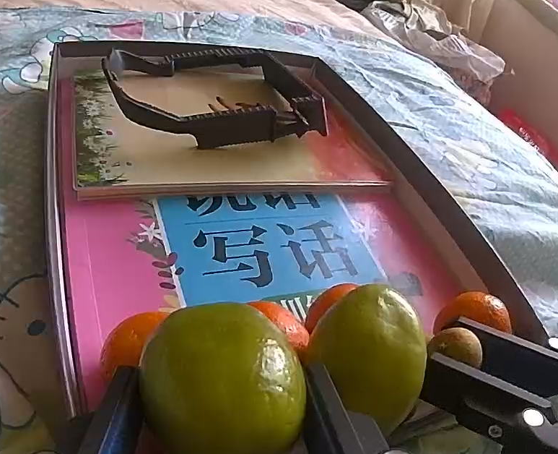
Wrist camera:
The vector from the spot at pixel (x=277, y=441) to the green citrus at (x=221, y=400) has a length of 1.7 cm.
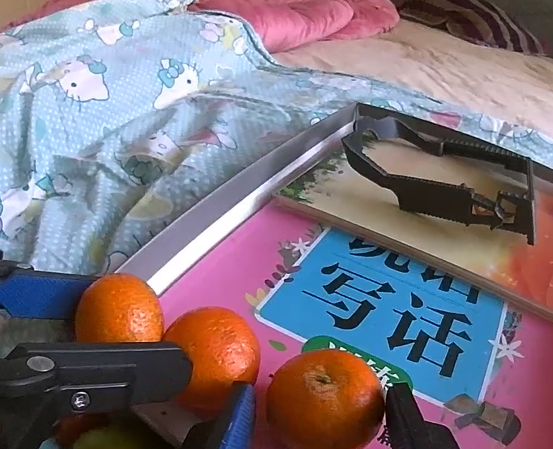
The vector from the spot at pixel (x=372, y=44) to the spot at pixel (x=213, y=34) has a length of 45.0 cm.
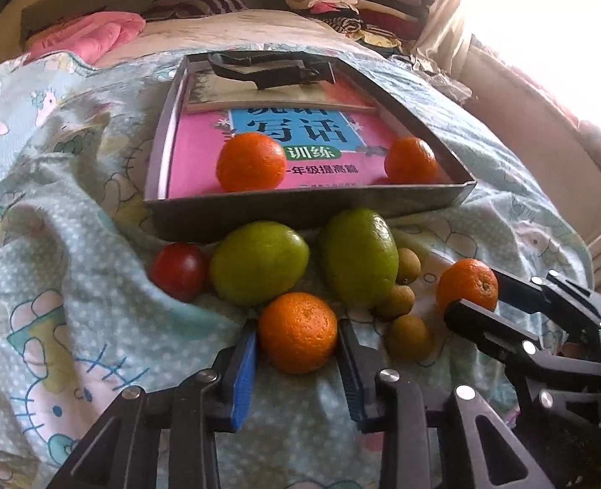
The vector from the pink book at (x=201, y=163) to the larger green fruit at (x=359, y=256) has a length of 12.8 cm.
